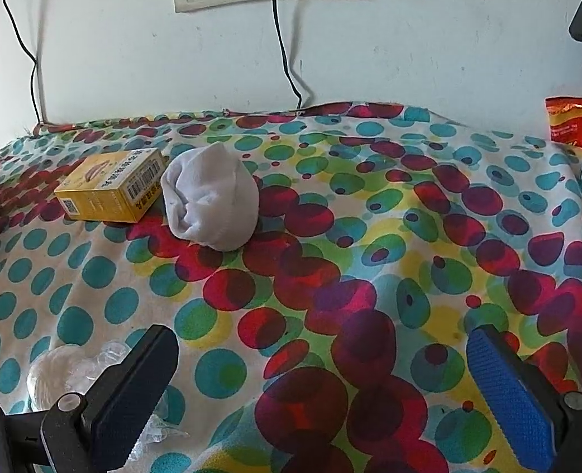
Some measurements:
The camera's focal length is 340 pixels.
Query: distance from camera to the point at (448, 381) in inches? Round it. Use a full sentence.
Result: In camera coordinates, the point at (448, 381) has a depth of 5 in.
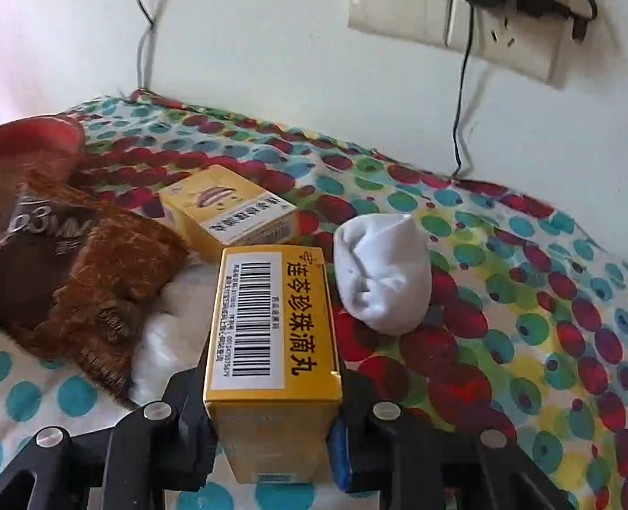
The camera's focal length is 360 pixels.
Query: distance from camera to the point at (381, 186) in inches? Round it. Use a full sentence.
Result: In camera coordinates, the point at (381, 186) has a depth of 12 in.
